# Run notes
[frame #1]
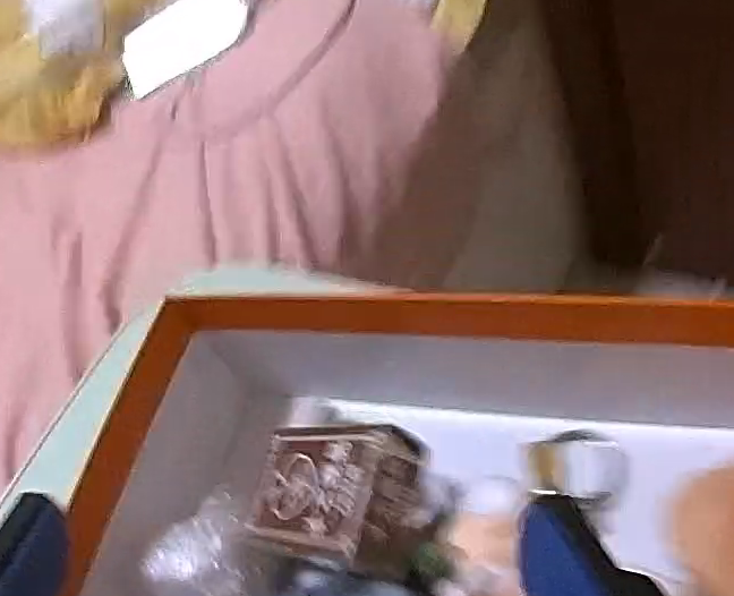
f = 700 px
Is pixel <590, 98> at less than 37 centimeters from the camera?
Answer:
No.
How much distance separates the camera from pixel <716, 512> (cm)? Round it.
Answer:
~16 centimeters.
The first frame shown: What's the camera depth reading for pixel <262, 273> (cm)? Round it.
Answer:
~33 centimeters.
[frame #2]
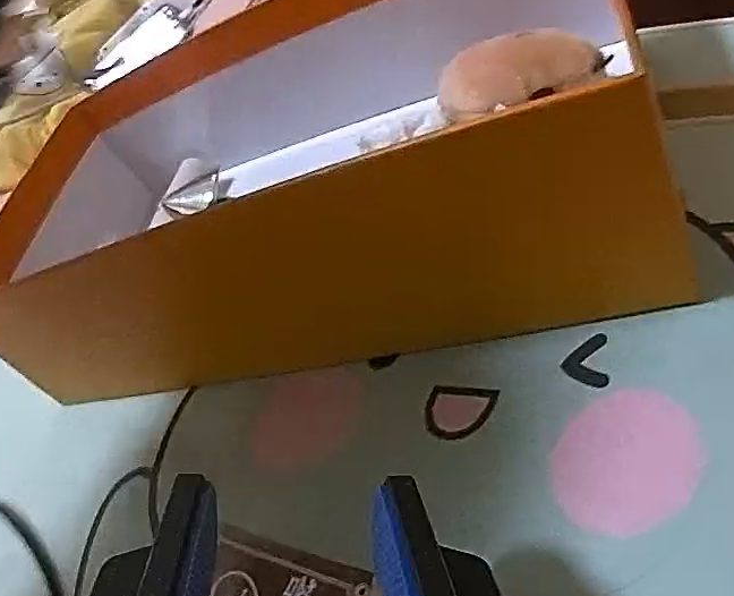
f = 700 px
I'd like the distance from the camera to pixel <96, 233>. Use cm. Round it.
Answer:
~29 centimeters.
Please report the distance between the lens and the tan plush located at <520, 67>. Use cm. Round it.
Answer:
~19 centimeters.
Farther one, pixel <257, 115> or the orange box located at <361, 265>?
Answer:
Pixel <257, 115>.
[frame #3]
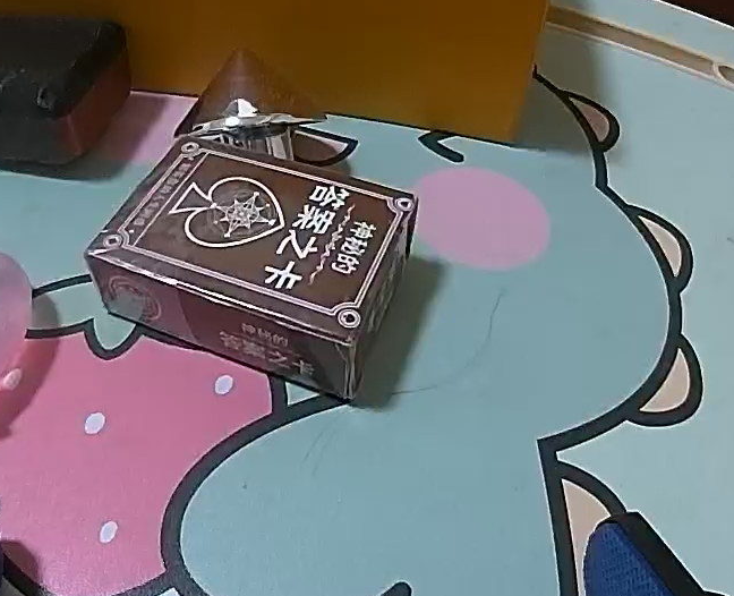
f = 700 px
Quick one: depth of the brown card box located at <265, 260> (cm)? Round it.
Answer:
~12 centimeters.
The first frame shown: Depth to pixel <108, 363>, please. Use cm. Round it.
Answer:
~33 centimeters.
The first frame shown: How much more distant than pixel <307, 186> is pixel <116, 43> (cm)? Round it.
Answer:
~23 centimeters.
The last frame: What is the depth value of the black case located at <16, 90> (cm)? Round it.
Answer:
~14 centimeters.
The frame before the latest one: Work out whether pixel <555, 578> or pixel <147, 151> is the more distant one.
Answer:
Pixel <147, 151>.
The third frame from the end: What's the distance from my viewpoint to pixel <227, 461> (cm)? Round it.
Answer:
~26 centimeters.
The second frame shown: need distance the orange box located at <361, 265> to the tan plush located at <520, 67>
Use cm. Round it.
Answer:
~8 centimeters.
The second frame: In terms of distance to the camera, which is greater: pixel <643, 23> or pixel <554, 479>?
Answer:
Pixel <643, 23>.
